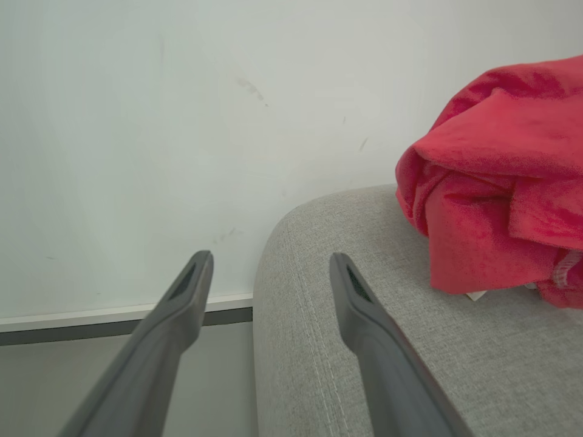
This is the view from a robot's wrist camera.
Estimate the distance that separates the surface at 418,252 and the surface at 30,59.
466 mm
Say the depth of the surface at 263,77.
392 mm
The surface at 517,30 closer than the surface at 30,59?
nope
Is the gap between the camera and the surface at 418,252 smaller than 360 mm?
yep
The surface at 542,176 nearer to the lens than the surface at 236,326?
yep
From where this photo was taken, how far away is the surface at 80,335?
534 mm
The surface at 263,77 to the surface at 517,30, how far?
346 mm
